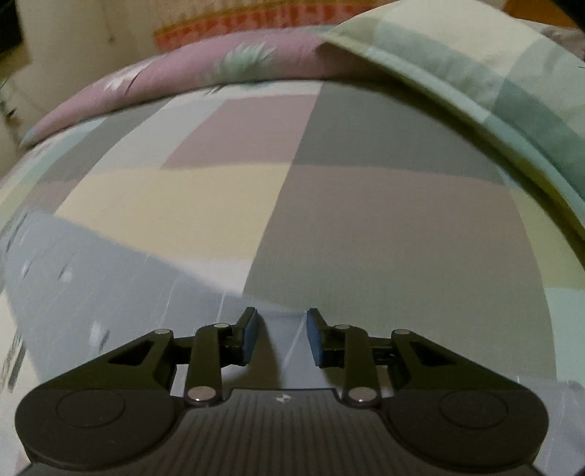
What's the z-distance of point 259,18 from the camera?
About 1.472 metres.

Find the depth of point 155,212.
About 0.252 metres.

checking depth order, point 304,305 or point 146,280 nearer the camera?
Point 304,305.

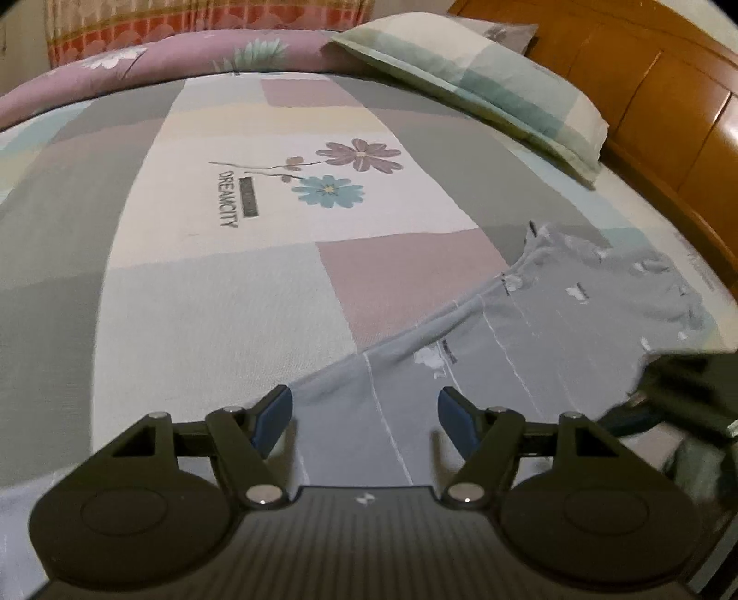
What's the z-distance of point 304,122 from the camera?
About 0.453 metres.

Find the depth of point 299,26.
About 1.701 metres.

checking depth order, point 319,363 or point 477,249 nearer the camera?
Point 319,363.

